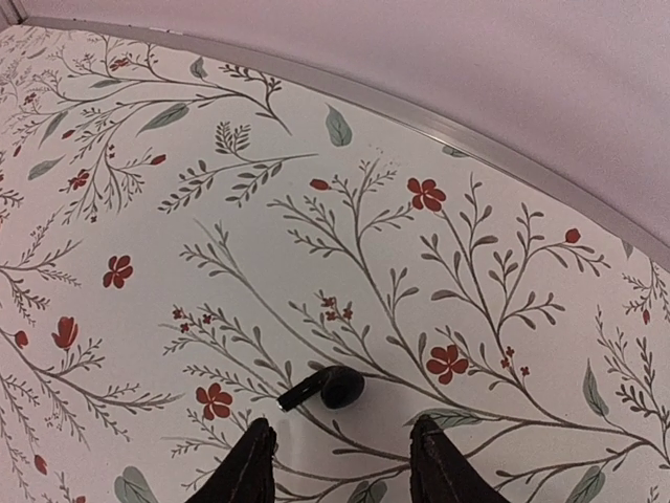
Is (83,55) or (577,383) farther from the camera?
(83,55)

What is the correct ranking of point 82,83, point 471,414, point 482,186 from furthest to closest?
point 82,83 → point 482,186 → point 471,414

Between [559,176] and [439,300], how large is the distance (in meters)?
0.11

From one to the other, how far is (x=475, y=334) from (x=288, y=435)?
8.1cm

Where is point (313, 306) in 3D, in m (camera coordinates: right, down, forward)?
(-0.009, 0.022, 0.137)

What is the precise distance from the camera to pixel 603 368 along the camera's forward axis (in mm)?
124

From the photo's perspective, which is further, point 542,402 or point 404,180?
point 404,180

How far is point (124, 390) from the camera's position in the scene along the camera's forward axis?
120 mm

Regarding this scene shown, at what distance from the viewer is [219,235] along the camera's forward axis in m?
0.15

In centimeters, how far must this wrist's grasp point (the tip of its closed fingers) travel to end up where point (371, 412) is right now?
3.0

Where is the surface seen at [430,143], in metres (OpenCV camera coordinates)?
(0.048, -0.054, 0.172)

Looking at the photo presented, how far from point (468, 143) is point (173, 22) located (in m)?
0.24

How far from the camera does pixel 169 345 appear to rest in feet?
0.42

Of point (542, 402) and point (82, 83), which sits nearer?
point (542, 402)

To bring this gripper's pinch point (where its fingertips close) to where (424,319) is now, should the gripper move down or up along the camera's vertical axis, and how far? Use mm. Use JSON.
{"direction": "up", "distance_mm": 25}

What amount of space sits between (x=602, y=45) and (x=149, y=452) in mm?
253

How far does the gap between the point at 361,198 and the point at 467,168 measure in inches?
2.25

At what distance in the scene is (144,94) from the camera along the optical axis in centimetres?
19.0

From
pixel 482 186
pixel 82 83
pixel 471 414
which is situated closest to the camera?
pixel 471 414

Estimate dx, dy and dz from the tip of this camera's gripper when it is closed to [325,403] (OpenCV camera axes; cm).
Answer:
(-0.5, 0.2, 2.4)

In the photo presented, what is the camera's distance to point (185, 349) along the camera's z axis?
5.04 inches

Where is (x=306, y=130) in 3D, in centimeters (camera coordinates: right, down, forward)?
(-1.5, -6.0, 17.4)

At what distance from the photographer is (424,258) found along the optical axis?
0.478 feet

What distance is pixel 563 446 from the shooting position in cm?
11.1

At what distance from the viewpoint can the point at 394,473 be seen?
11.0cm

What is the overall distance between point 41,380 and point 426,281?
7.10 inches

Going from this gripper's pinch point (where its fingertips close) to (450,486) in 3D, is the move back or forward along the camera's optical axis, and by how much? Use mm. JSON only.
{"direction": "back", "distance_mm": 36}
